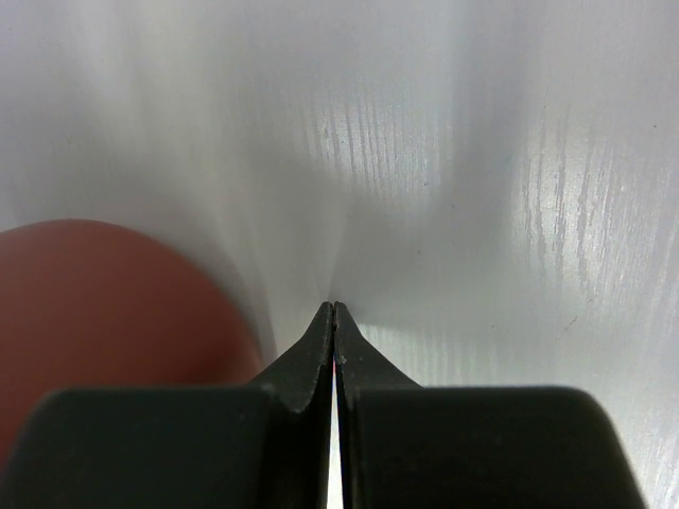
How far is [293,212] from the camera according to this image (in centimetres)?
14.0

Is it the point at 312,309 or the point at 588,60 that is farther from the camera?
the point at 312,309

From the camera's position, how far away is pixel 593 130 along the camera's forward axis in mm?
105

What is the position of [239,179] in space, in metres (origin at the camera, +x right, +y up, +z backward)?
(-0.034, 0.026, -0.142)

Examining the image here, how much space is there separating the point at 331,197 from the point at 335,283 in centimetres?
3.1

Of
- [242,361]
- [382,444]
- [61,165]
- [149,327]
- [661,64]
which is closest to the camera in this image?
[382,444]

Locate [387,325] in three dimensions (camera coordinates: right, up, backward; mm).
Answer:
(18, -24, -145)

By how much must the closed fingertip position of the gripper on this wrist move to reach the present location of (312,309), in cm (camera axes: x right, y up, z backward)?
(-0.7, 0.1, -0.4)

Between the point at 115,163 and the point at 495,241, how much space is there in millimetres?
140

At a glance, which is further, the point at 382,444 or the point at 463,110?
the point at 463,110

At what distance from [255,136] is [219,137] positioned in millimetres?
14

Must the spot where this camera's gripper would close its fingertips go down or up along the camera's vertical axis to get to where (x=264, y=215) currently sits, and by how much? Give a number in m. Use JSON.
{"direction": "up", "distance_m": 0.035}

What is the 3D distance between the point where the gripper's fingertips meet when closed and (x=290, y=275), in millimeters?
20

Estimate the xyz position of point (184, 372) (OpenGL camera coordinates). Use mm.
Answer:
(-44, -33, -117)

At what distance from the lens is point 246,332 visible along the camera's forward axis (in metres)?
0.157

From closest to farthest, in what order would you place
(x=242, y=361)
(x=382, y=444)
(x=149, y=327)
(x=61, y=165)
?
(x=382, y=444)
(x=149, y=327)
(x=242, y=361)
(x=61, y=165)

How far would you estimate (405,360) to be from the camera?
14.8 centimetres

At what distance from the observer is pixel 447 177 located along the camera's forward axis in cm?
12.0

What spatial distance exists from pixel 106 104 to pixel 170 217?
0.046 metres

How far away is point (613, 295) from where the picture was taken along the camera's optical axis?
118 millimetres

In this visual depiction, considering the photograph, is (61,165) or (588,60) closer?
(588,60)

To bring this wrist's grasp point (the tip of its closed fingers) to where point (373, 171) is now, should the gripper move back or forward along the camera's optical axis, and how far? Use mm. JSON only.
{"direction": "back", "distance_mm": 22}

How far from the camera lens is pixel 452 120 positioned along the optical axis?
11.4cm

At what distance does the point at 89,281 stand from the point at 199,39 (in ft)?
0.268

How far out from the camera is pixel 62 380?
0.099m

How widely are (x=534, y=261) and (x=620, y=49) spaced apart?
0.057 meters

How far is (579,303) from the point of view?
12.1 centimetres
